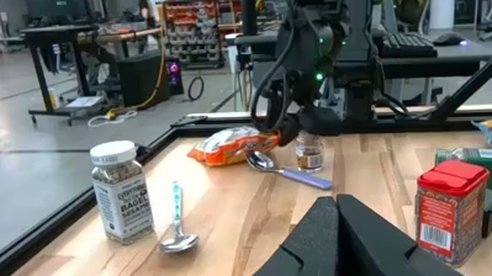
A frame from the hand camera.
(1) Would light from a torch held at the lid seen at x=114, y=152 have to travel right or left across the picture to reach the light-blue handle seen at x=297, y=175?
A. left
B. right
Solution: B
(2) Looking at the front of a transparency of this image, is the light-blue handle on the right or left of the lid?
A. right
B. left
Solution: A
